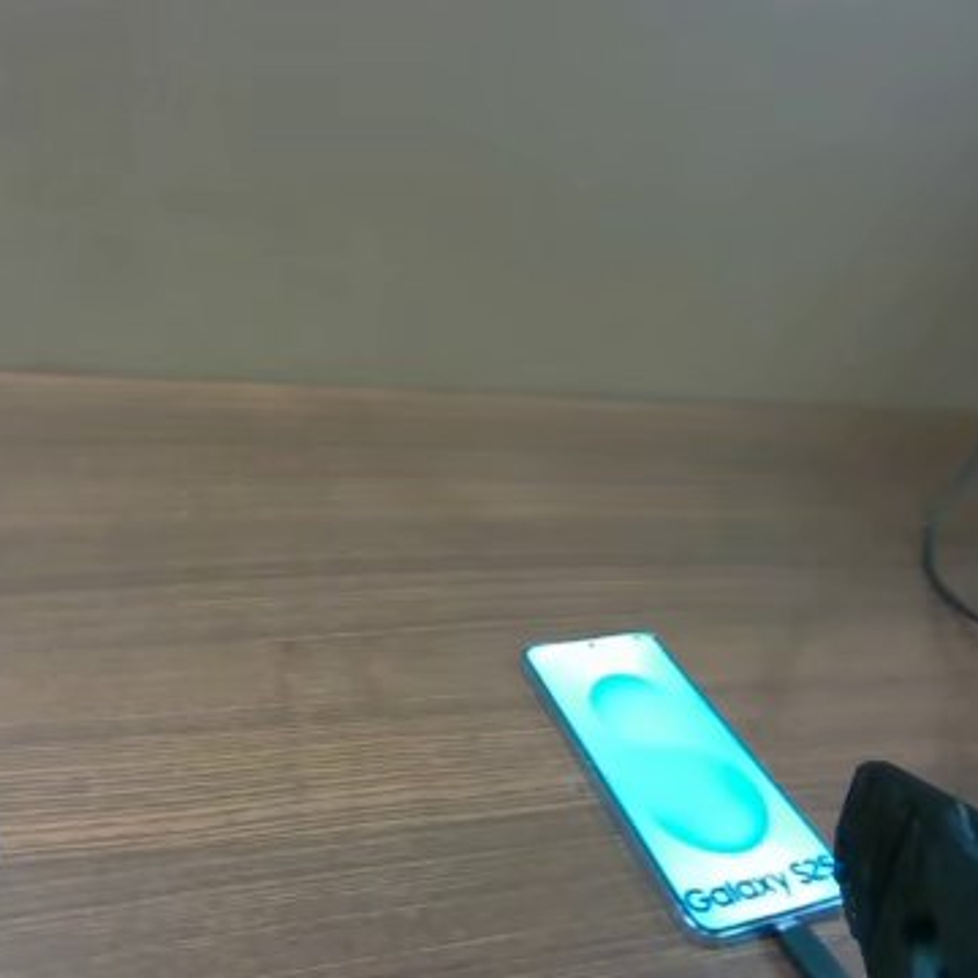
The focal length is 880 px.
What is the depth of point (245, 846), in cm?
29.2
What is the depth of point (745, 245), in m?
0.667
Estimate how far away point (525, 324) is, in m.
0.652
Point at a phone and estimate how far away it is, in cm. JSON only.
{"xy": [732, 846], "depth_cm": 31.4}
